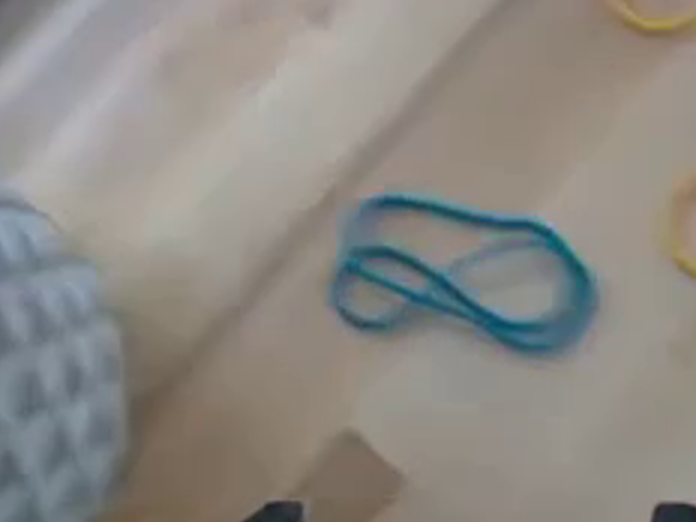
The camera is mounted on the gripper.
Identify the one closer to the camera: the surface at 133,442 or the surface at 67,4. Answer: The surface at 133,442.
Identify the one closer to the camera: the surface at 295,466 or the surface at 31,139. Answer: The surface at 295,466.
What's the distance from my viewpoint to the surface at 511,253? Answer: 10.4 in.
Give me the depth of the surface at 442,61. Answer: 11.3 in.
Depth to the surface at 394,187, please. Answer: 10.9 in.
